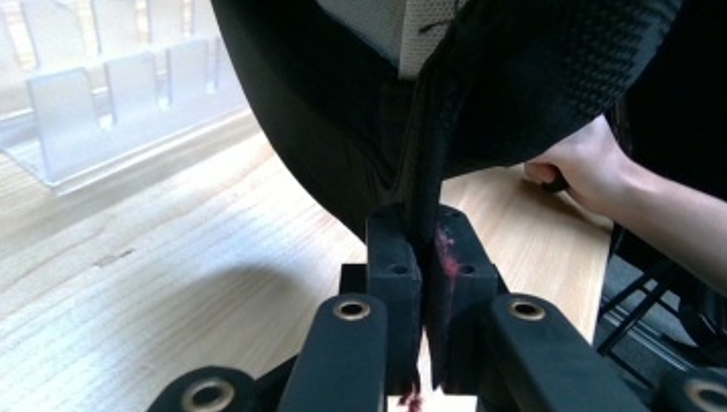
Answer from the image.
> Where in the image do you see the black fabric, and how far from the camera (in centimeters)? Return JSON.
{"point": [508, 72], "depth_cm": 7.7}
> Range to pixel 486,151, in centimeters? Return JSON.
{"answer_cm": 9.2}
